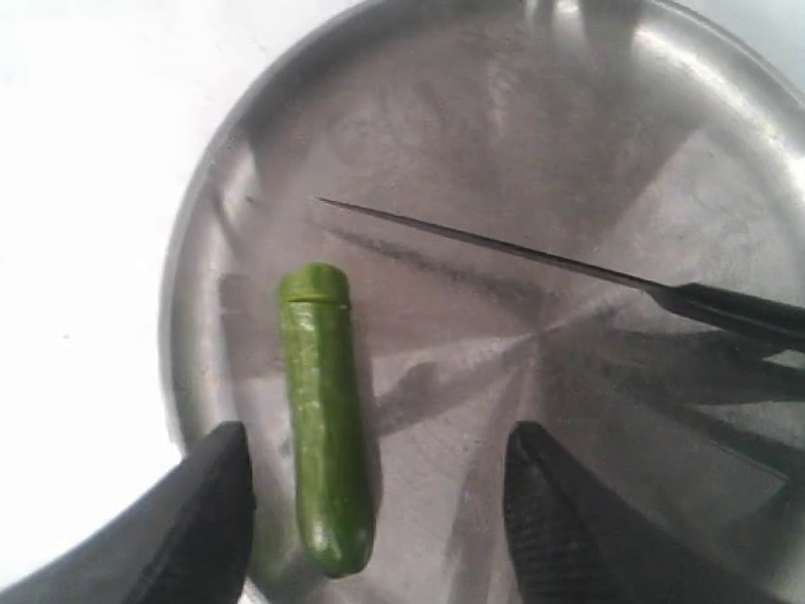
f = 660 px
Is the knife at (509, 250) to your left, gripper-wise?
Nope.

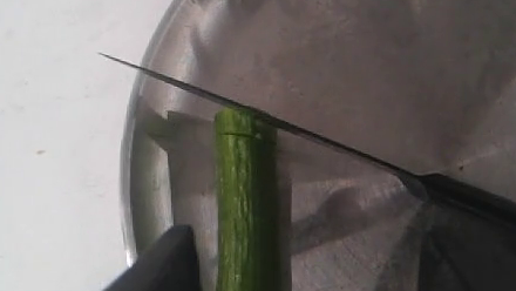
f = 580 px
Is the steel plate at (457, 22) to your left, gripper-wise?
Nope.

